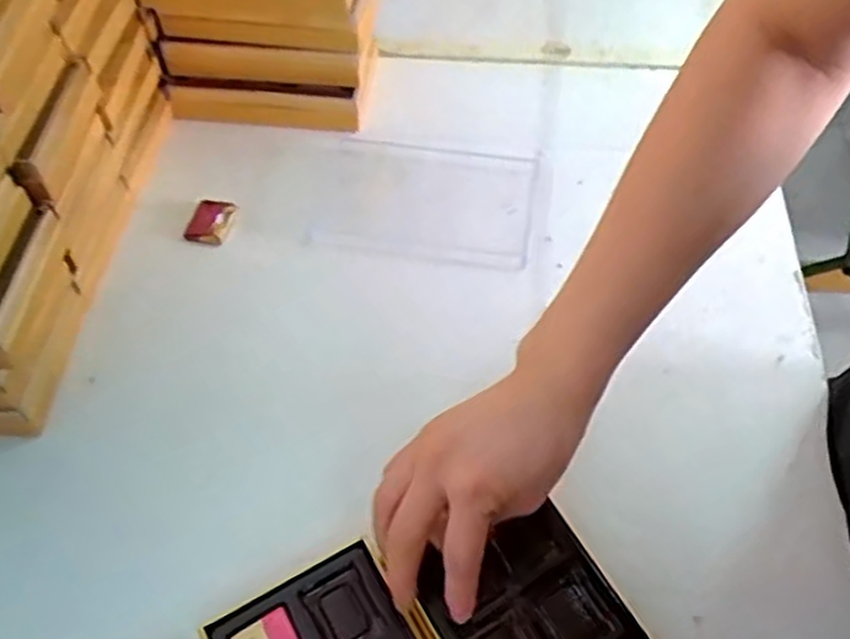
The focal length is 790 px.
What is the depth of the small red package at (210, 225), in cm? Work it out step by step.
Edge pixels: (218, 200), (203, 244)
Actual size ~ 3.6 cm
Apparent size = sqrt((218 - 203)**2 + (244 - 200)**2) = 46 px
Depth = focal length * actual size / apparent size = 790 * 3.6 / 46 = 61.8 cm
